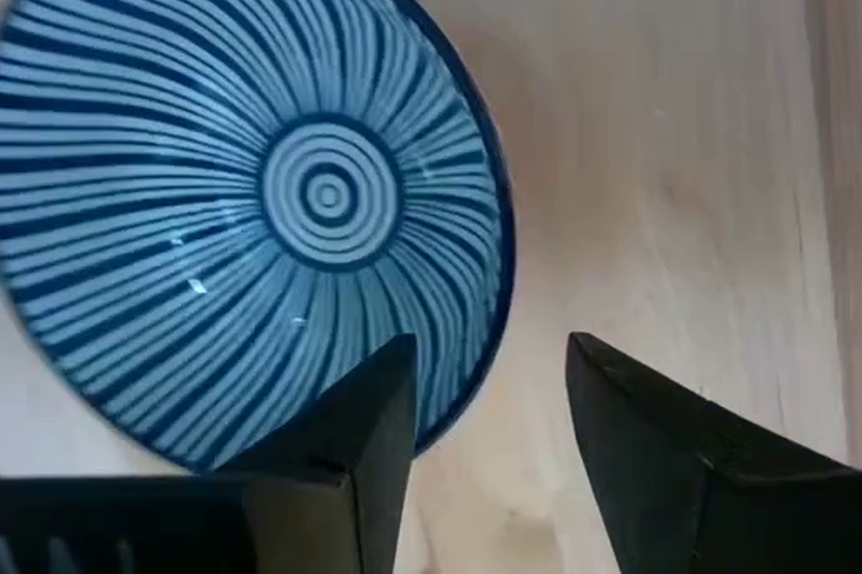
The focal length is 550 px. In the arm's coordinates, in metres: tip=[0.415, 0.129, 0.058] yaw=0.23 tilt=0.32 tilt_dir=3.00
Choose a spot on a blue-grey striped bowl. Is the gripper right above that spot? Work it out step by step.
Blue-grey striped bowl: pixel (238, 206)
Going straight down, the gripper lands at: (543, 285)
Error right in the image: about -0.087 m
Error up in the image: about 0.024 m
Image right, in the arm's axes = (cos(yaw), sin(yaw)) = (cos(0.23), sin(0.23)) = (0.974, 0.228)
Image up, in the arm's axes = (-sin(yaw), cos(yaw)) = (-0.228, 0.974)
Move = error right * image right + error up * image up = -0.087 * (0.974, 0.228) + 0.024 * (-0.228, 0.974) = (-0.090, 0.004) m
New position = tip + move = (0.415, 0.129) + (-0.090, 0.004) = (0.325, 0.133) m
Length of the move = sqrt((-0.090)^2 + 0.004^2) = 0.090 m
Lined up (within 0.02 m)? 0.090 >= 0.02, so no
